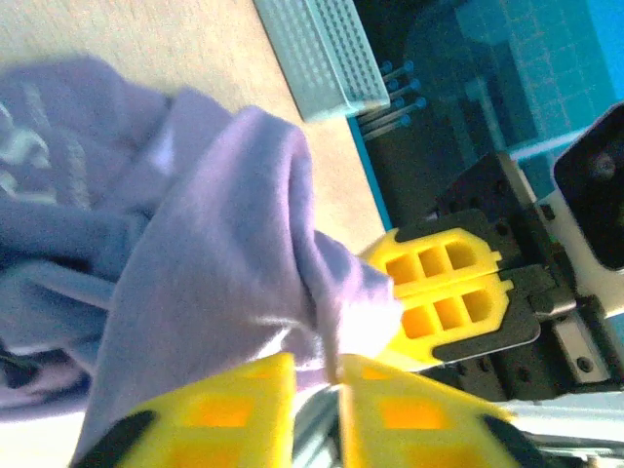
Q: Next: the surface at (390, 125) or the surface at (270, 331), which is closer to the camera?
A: The surface at (270, 331) sits closer.
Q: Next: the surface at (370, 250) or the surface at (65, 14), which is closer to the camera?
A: The surface at (370, 250) sits closer.
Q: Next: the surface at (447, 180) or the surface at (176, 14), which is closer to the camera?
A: The surface at (176, 14) sits closer.
